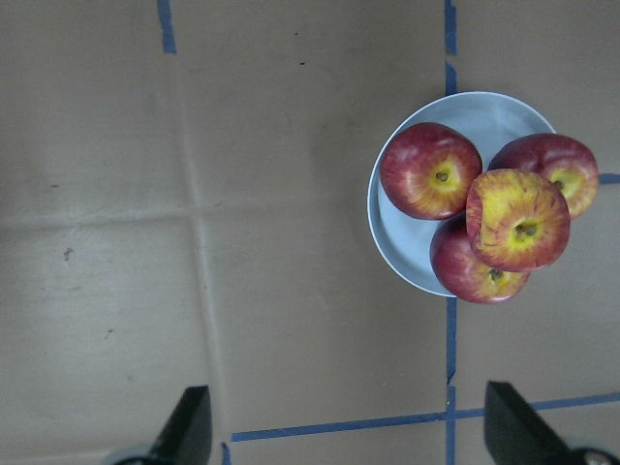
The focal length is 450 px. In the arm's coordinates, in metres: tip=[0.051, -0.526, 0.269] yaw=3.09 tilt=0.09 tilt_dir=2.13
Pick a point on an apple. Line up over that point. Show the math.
Apple: pixel (429, 167)
Spot straight below the gripper: (311, 248)
Offset right in the image ≈ 0.086 m
Offset up in the image ≈ 0.076 m
Image right, in the arm's axes = (cos(yaw), sin(yaw)) = (cos(3.09), sin(3.09)) = (-0.999, 0.052)
Image up, in the arm's axes = (-sin(yaw), cos(yaw)) = (-0.052, -0.999)
Move = offset right × image right + offset up × image up = 0.086 × (-0.999, 0.052) + 0.076 × (-0.052, -0.999) = (-0.090, -0.071) m
Target = tip + move = (0.051, -0.526) + (-0.090, -0.071) = (-0.039, -0.597) m
Distance to move = √((-0.090)² + (-0.071)²) = 0.115 m
Lined up to begin with (within 0.02 m)? 0.115 ≥ 0.02, so no
